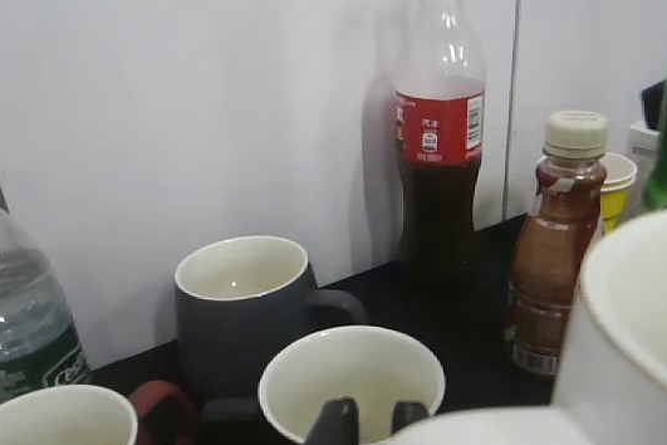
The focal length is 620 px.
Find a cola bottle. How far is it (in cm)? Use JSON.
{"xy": [441, 76], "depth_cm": 39.8}
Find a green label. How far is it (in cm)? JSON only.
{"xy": [59, 363], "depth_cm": 31.5}
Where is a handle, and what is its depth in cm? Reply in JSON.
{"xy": [153, 392], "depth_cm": 28.5}
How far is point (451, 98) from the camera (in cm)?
39.8
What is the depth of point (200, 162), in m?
0.401
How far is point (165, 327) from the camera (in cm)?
43.1
